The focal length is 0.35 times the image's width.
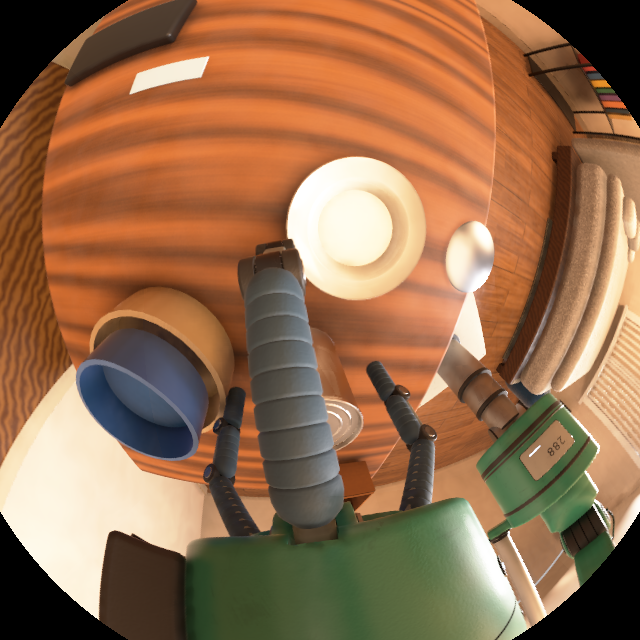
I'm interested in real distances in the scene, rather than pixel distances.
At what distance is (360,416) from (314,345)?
0.07 metres

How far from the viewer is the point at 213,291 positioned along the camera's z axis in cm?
17.3

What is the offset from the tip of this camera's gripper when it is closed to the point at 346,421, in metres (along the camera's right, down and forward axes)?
(0.035, 0.047, -0.033)

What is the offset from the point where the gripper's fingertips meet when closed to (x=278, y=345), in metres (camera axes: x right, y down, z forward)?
(0.009, -0.016, -0.129)

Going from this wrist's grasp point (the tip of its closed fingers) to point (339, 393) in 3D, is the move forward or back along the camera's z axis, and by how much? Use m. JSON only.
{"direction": "back", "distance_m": 0.042}

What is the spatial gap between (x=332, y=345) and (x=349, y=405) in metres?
0.08

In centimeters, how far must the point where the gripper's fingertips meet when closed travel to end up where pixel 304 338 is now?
12.7

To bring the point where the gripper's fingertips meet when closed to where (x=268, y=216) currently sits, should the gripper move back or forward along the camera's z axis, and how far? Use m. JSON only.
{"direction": "back", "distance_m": 0.019}

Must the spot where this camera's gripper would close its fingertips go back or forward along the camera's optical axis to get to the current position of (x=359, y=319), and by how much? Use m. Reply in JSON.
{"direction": "forward", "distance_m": 0.033}

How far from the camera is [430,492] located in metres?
0.08

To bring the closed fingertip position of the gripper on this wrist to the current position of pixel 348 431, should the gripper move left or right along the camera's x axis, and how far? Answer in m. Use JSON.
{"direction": "right", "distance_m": 0.038}

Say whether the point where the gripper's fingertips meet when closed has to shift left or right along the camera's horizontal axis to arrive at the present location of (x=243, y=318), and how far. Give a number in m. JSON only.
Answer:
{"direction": "left", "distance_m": 0.049}

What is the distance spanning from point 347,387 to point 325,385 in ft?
0.07

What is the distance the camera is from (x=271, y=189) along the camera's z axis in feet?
0.48

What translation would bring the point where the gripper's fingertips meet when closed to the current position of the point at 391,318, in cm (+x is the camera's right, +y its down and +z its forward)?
(8.7, -2.3, 3.9)

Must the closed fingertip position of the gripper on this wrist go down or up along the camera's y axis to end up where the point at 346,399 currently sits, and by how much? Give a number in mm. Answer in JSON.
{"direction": "down", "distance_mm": 27}

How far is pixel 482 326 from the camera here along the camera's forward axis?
131.4 cm

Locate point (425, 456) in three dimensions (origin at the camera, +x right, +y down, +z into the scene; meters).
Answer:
(0.060, 0.078, 0.102)

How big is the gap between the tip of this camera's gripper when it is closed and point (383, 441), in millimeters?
256

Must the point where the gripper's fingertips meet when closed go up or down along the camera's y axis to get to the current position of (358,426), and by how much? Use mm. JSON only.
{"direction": "down", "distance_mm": 53}
